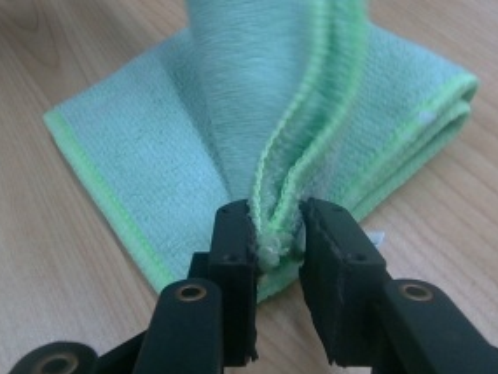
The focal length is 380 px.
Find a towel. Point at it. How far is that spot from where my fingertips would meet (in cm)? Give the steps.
Where the fingertips would meet: pixel (275, 231), depth ≈ 11.2 cm
Towel: pixel (170, 124), depth ≈ 15.5 cm
Ahead = object depth - fingertip depth = 15.5 - 11.2 = 4.3 cm
Right of the fingertips ≈ -4.0 cm
Down from the fingertips ≈ -4.1 cm
Distance = √(ahead² + right² + down²) = √(4.3² + (-4.0)² + (-4.1)²) = 7.2 cm
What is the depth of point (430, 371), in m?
0.050
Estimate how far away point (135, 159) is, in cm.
15.2
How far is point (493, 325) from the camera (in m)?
0.111
